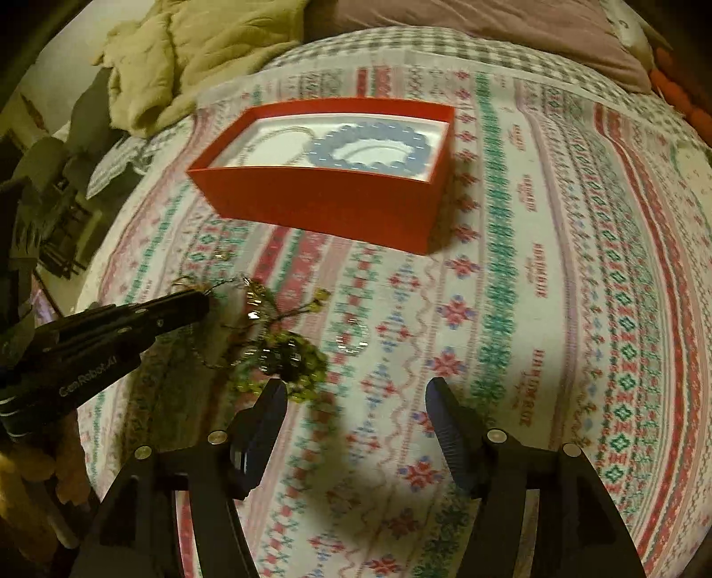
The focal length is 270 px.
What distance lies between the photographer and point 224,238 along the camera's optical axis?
19.7 centimetres

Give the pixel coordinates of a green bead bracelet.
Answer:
(289, 360)

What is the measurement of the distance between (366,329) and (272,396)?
2.65 inches

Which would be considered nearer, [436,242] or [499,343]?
[499,343]

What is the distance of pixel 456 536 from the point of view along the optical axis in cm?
9.6

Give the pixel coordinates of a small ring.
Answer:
(353, 335)

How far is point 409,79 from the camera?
0.239 meters

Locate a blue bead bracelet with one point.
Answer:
(369, 146)

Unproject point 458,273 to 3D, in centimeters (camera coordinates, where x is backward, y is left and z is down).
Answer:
(-14.9, -5.8, -2.3)

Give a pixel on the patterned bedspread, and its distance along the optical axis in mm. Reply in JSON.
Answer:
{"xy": [556, 289], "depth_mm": 129}

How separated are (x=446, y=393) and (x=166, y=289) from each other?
22.7 centimetres

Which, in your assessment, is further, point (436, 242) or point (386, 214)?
point (436, 242)

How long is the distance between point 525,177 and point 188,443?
1.017 ft

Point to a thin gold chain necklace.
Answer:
(249,298)

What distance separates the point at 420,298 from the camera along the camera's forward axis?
0.488 feet

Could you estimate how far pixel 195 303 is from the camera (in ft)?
0.500

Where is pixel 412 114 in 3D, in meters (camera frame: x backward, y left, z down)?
(-0.154, -0.039, -0.140)

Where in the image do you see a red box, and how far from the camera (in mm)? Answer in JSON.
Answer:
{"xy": [329, 209], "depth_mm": 153}

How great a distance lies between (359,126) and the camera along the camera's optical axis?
160 mm

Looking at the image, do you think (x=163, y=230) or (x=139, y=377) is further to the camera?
(x=163, y=230)

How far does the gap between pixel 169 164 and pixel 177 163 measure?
0.118ft

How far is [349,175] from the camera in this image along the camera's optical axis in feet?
0.397

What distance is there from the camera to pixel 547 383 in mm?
114
